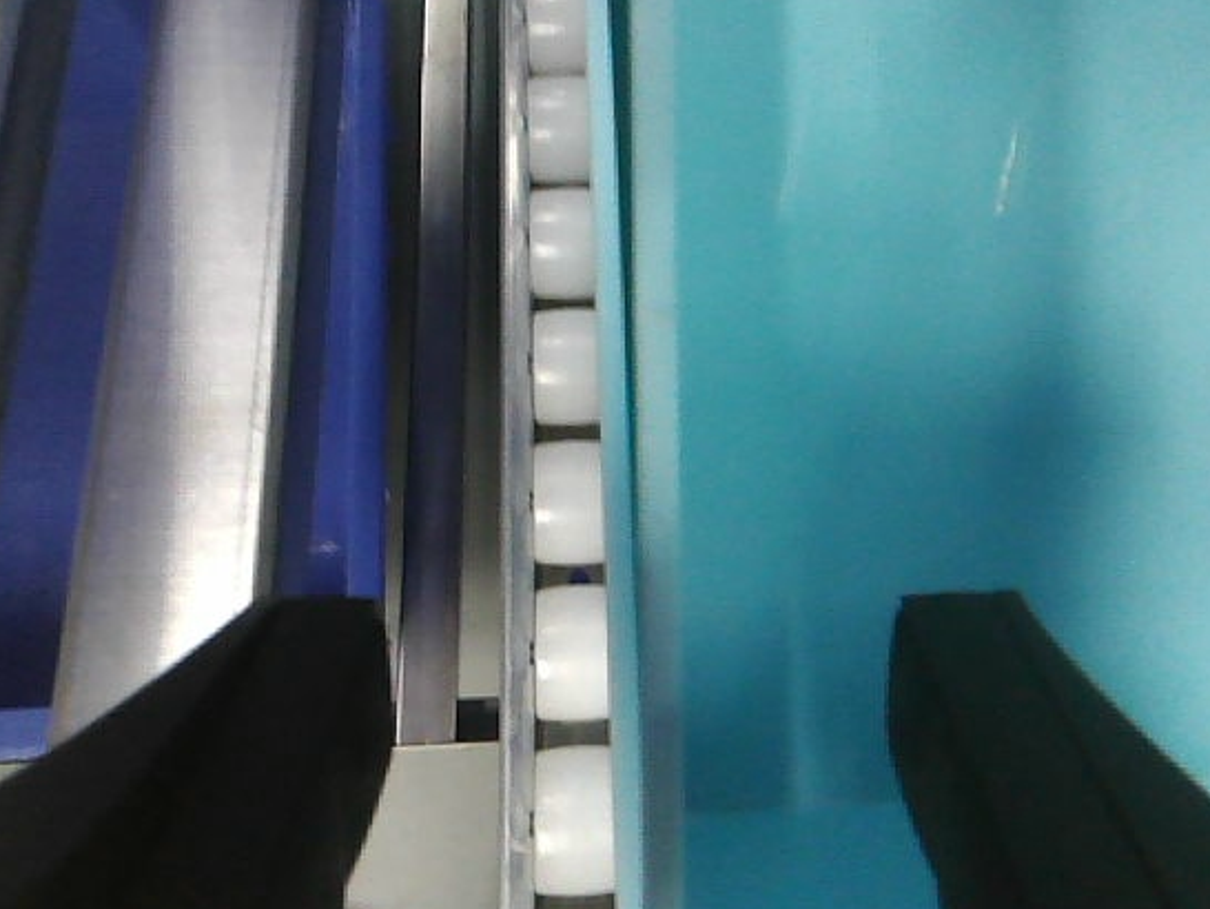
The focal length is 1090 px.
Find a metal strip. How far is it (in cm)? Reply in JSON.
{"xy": [176, 533], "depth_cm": 23.1}
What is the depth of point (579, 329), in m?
0.249
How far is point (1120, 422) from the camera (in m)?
0.225
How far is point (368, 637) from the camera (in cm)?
9.8
